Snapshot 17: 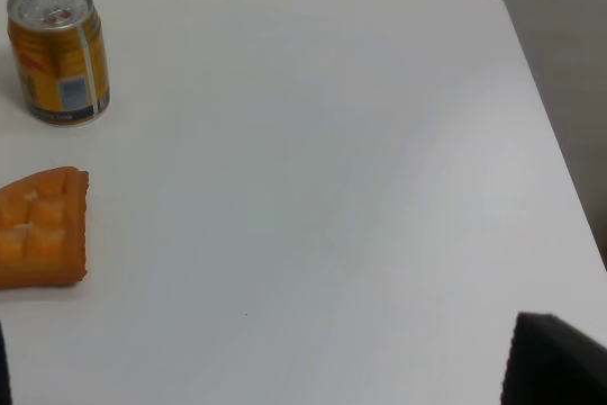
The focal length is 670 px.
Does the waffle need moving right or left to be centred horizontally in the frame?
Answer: right
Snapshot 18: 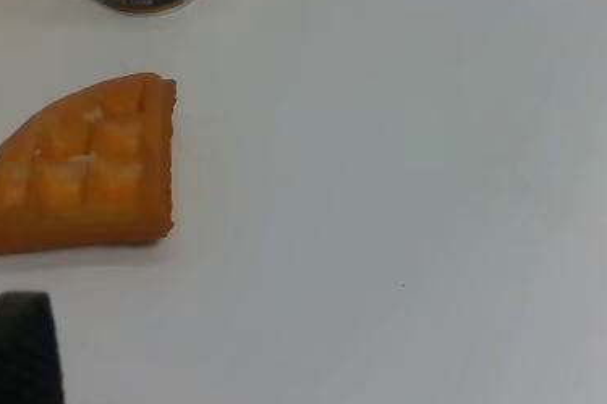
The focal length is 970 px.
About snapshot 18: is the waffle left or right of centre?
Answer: left
